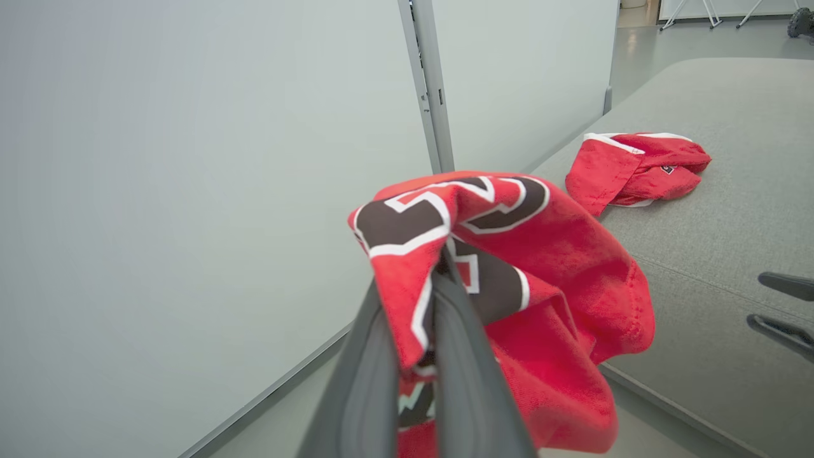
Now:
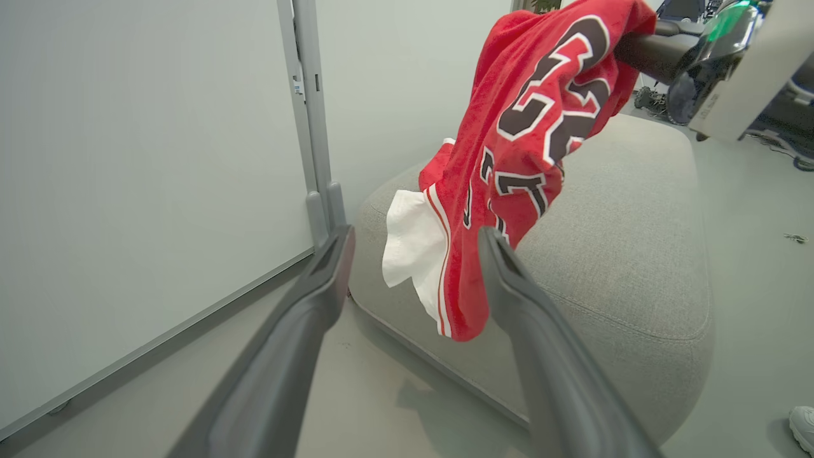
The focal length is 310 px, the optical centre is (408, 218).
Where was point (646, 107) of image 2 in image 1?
[805, 34]
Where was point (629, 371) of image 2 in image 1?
out of view
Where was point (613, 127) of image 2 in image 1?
[778, 80]
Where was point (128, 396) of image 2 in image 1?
[317, 383]
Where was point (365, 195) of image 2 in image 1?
hidden
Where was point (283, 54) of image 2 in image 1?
[411, 77]
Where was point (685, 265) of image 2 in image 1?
out of view
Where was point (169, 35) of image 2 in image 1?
[327, 86]
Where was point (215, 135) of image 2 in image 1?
[364, 163]
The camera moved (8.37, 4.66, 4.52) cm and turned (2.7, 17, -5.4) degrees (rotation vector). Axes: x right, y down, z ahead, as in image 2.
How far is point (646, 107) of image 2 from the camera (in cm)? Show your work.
In image 1: (805, 34)
Lens distortion: too large to triangulate
Depth ≈ 287.9 cm
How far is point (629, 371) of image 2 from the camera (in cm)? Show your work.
In image 1: out of view, so can't triangulate
Depth ≈ 34.3 cm
